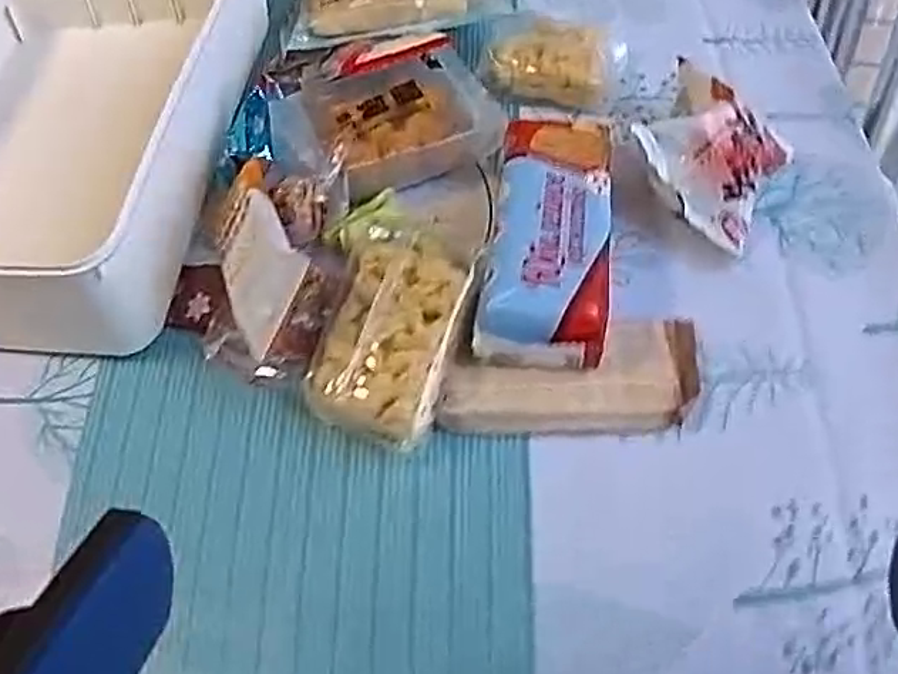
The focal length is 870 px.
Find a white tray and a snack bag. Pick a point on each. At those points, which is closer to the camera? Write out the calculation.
White tray: pixel (17, 187), depth: about 51.2 cm
Snack bag: pixel (547, 264), depth: about 40.9 cm
Depths: 40.9 < 51.2
Closer to the camera: snack bag
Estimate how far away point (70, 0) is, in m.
0.596
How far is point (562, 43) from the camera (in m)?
0.551
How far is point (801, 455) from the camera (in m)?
0.405
